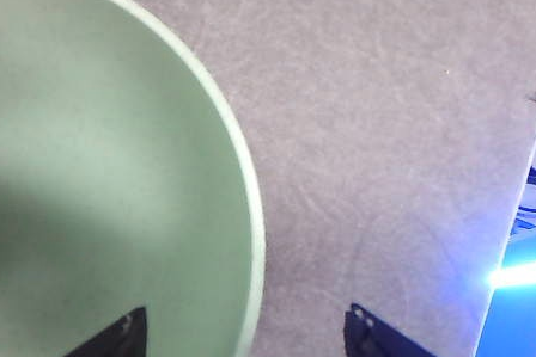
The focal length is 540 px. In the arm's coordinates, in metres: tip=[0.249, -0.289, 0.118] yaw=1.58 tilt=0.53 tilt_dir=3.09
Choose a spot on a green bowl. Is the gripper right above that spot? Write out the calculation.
Green bowl: at (35, 166)
Going straight down, the gripper lands at: (243, 321)
Offset right in the image ≈ -0.082 m
Offset up in the image ≈ 0.062 m
Image right, in the arm's axes = (cos(yaw), sin(yaw)) = (cos(1.58), sin(1.58)) = (-0.009, 1.000)
Image up, in the arm's axes = (-sin(yaw), cos(yaw)) = (-1.000, -0.009)
Move = offset right * image right + offset up * image up = -0.082 * (-0.009, 1.000) + 0.062 * (-1.000, -0.009) = (-0.061, -0.083) m
Goal = tip + move = (0.249, -0.289) + (-0.061, -0.083) = (0.188, -0.372) m
Length of the move = sqrt((-0.061)^2 + (-0.083)^2) = 0.103 m
Lined up (within 0.02 m)? 0.103 >= 0.02, so no
